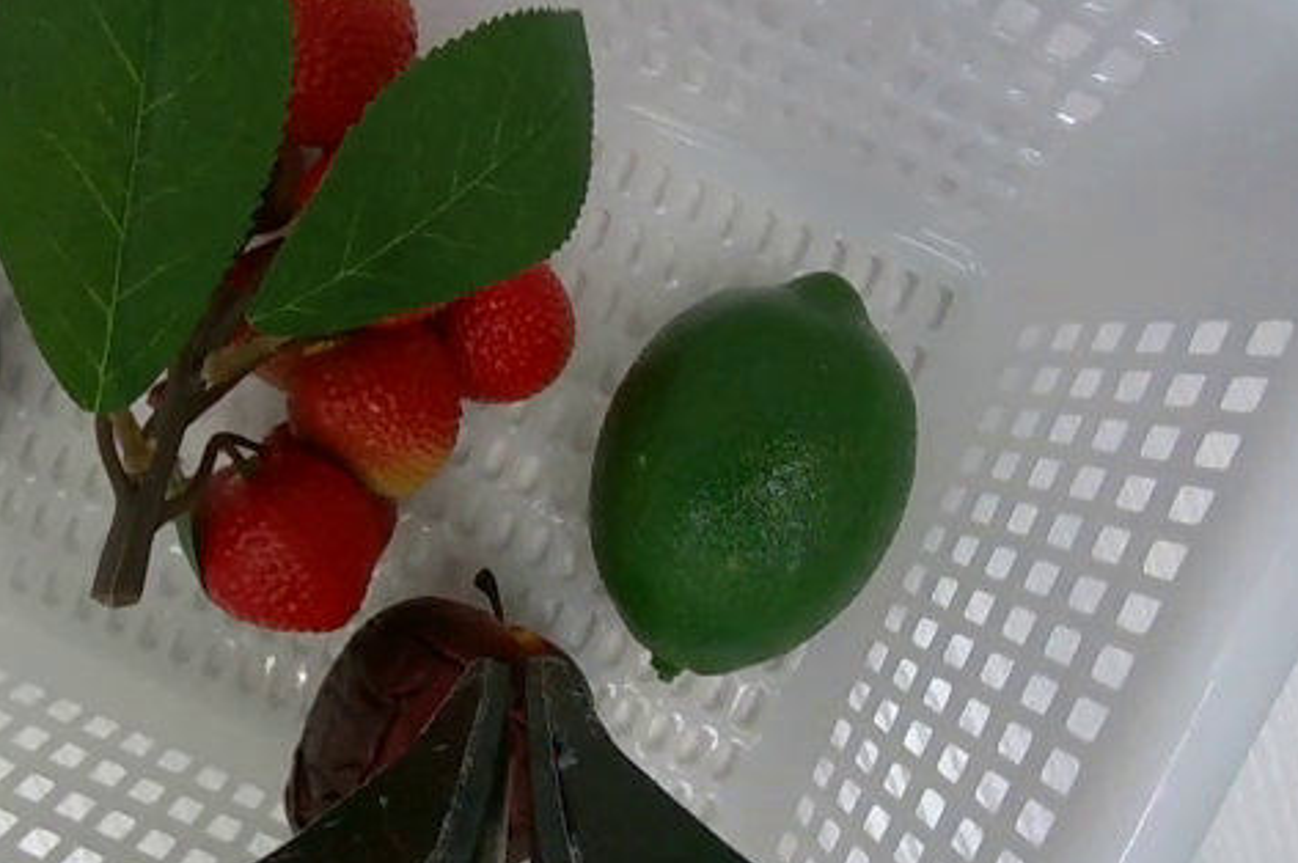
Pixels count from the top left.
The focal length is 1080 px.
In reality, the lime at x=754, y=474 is 0.073m wide.
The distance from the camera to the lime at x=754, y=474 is 0.211m.
